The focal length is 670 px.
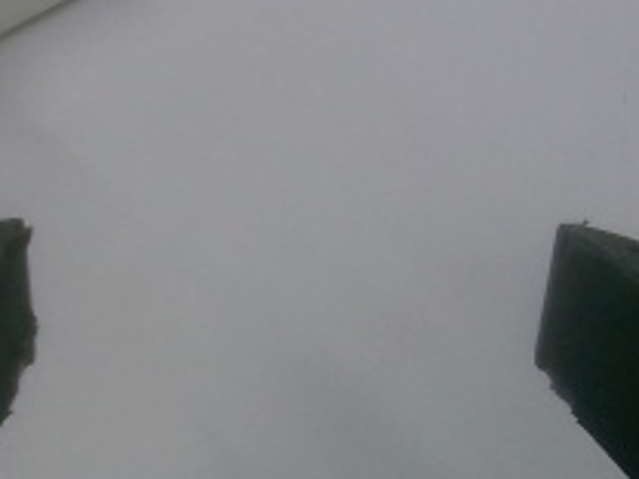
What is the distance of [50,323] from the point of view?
0.758ft

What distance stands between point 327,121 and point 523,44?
107 mm

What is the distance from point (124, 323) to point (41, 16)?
8.77 inches

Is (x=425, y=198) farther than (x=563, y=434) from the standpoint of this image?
Yes

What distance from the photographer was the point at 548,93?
1.009 ft

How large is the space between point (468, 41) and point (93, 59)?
0.189 metres

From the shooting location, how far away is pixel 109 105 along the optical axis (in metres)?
0.307

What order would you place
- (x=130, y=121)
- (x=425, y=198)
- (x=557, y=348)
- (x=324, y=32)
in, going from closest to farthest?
(x=557, y=348) < (x=425, y=198) < (x=130, y=121) < (x=324, y=32)

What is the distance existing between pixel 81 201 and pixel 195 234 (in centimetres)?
5.4

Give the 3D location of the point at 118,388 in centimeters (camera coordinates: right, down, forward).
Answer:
(-6.6, 4.9, 21.5)

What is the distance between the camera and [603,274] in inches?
3.53

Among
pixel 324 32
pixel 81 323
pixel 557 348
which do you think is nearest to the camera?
pixel 557 348

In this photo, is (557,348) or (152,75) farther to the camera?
(152,75)

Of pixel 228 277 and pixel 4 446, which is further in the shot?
pixel 228 277

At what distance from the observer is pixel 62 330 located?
229mm

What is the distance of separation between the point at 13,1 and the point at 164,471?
0.270 metres

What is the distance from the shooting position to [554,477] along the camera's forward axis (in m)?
0.201

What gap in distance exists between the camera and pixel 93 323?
23.1cm

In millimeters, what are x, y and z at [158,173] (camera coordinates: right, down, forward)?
(-69, -28, 278)

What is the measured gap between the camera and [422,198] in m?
0.269

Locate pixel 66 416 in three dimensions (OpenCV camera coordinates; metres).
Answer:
(-0.082, 0.057, 0.209)

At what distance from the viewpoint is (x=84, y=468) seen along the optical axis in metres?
0.199

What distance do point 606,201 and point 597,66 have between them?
0.085m
